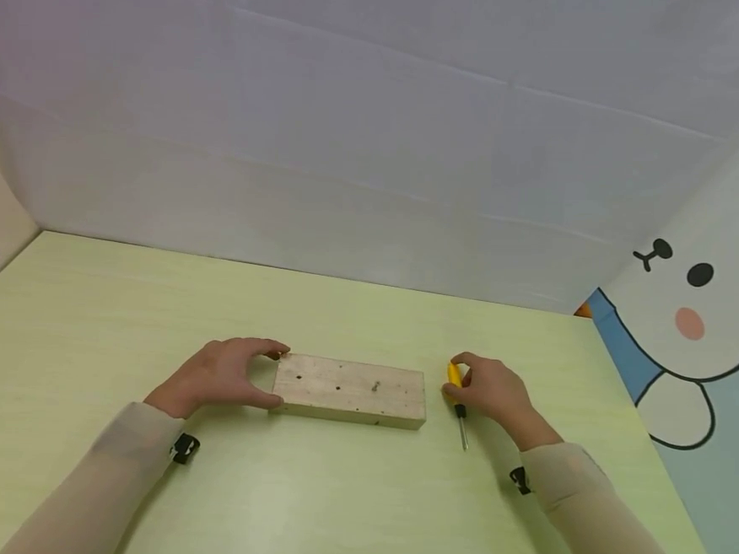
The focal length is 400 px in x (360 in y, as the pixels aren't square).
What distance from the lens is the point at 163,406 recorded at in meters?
0.401

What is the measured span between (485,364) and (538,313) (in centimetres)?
28.6

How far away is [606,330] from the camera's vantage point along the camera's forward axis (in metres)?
0.729

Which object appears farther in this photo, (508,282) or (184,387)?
(508,282)

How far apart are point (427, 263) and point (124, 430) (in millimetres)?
489

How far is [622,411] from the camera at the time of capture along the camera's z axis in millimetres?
621

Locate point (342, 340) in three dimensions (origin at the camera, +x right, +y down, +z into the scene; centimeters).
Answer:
(-4.0, 10.3, 59.3)

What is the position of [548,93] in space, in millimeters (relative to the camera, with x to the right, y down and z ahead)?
(215, -244, 488)

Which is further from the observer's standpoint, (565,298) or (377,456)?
(565,298)

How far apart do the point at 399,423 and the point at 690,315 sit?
442mm

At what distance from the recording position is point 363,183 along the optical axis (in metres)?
0.571

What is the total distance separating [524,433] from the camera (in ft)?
1.502

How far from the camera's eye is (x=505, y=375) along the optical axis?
1.732ft

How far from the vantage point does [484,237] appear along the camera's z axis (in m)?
0.649

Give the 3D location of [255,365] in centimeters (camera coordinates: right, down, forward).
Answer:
(-16.0, 13.8, 56.3)

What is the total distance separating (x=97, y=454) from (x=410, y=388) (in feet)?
1.158

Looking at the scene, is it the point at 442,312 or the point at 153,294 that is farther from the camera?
the point at 442,312

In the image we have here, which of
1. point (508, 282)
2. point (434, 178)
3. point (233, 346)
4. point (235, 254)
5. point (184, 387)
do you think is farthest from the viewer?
point (508, 282)

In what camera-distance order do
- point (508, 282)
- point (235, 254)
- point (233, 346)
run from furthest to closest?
point (508, 282)
point (235, 254)
point (233, 346)

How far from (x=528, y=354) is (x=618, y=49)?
1.563 feet

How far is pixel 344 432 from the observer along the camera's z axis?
1.666 feet

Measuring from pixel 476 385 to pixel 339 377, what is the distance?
0.181 meters

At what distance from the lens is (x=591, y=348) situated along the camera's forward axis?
2.336 ft
